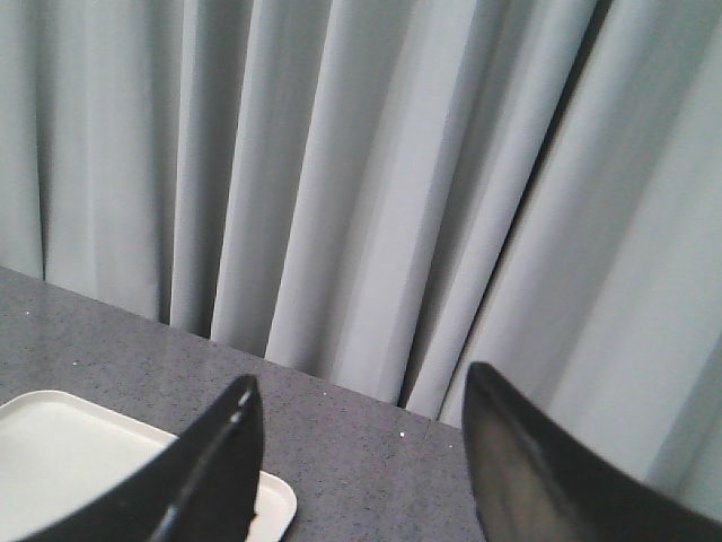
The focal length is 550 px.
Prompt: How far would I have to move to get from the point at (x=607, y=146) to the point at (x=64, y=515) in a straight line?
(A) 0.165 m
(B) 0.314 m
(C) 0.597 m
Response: C

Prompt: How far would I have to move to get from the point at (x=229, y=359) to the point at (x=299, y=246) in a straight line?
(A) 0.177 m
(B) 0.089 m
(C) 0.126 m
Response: A

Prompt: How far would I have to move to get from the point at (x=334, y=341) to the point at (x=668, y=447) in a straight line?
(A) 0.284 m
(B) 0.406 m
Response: B

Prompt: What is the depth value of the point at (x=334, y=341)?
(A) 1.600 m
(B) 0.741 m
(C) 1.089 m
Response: B

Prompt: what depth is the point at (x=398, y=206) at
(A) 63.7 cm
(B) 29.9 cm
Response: A

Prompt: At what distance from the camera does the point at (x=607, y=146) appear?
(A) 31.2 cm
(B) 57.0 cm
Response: B

